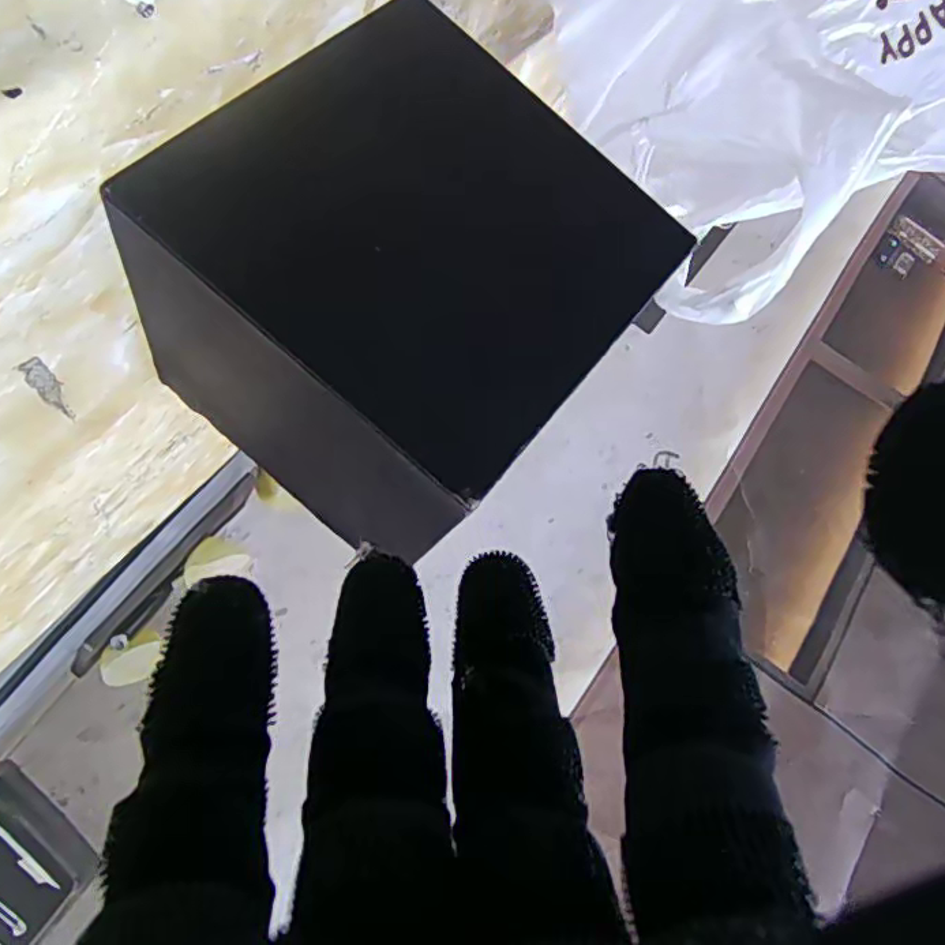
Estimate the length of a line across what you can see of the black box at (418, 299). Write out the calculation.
Actual size ≈ 14.3 cm
Edge pixels: (212, 115), (549, 417)
Size in pixels = sqrt((549 - 212)^2 + (417 - 115)^2) = 453 px
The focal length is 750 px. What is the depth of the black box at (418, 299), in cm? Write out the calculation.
Distance from the camera = focal length * actual size / size in pixels = 750 * 14.3 / 453 = 23.7 cm
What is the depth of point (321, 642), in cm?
55.0
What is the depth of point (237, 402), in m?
0.292
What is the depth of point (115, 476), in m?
0.388
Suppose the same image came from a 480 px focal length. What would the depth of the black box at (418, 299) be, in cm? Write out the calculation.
Distance from the camera = focal length * actual size / size in pixels = 480 * 14.3 / 453 = 15.2 cm
